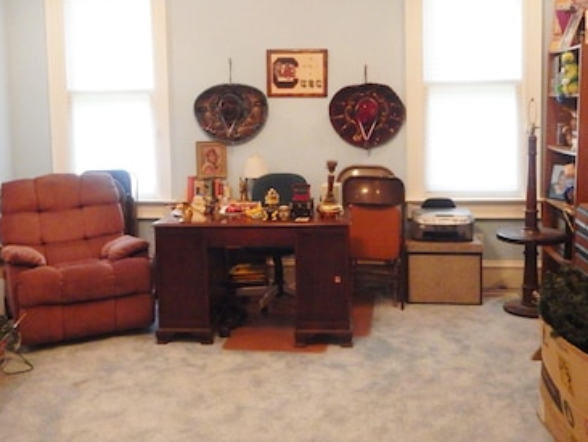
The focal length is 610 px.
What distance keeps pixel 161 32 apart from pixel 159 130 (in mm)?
746

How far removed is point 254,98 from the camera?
14.8ft

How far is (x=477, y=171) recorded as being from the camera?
4519mm

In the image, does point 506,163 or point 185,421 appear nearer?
point 185,421

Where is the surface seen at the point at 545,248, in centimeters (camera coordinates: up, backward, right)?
(-18, -431, 174)

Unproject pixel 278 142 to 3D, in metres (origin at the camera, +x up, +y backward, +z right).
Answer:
(0.61, -4.59, -0.12)

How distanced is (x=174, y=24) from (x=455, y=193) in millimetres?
2470

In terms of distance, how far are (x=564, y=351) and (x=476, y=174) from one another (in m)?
2.35

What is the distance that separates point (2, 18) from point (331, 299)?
11.0 ft

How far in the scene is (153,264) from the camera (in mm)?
3856

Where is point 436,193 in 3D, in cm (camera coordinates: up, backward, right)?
(21, -457, 106)

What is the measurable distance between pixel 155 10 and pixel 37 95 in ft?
3.81

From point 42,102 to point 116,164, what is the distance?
0.76 meters

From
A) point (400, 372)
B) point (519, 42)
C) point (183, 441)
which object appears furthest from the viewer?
point (519, 42)

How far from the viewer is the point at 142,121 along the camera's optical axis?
15.3 ft

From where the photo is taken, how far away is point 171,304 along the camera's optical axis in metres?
3.63

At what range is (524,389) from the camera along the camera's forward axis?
9.97 ft

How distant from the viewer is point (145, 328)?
388cm

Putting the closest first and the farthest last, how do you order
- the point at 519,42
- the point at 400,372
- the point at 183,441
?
the point at 183,441
the point at 400,372
the point at 519,42

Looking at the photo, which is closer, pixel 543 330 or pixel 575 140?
pixel 543 330

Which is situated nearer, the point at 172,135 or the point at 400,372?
the point at 400,372

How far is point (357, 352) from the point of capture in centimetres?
349

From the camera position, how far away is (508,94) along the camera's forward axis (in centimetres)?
439
